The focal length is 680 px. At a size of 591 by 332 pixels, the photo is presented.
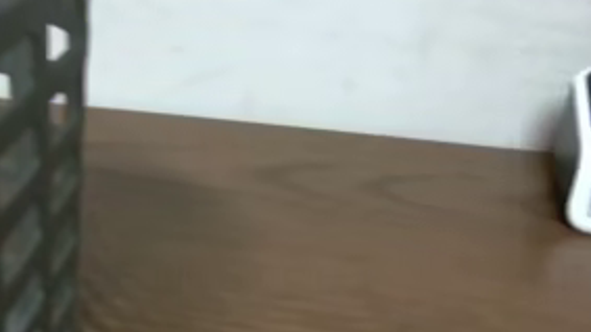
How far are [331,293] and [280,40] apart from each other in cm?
26.1

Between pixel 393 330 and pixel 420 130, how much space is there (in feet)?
0.905

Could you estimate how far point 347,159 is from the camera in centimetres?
56.7

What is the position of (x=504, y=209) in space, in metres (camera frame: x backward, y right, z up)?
(-0.516, 0.155, -0.034)

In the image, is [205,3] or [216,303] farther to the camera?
[205,3]

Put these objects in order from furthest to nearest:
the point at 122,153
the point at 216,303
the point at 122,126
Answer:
the point at 122,126 → the point at 122,153 → the point at 216,303

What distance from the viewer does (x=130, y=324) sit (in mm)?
356

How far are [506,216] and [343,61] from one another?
0.189 m

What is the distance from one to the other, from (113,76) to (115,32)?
0.128 ft

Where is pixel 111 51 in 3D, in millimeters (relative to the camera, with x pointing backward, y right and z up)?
(-596, -161, 99)

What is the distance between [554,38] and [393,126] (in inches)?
5.73

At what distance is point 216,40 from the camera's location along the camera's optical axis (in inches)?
23.21

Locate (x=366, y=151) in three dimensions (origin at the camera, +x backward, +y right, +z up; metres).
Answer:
(-0.584, 0.059, 0.011)

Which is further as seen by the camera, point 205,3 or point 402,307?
point 205,3

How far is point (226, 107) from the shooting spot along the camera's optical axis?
0.614 metres

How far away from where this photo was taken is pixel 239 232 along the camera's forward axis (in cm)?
45.1

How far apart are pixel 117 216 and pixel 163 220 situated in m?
0.032

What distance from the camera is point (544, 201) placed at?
53.6cm

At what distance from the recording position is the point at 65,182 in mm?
210

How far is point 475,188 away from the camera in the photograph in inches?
21.38

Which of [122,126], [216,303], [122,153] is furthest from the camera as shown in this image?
[122,126]

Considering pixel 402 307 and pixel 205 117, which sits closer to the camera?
pixel 402 307

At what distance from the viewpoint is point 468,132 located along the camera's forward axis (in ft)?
2.021
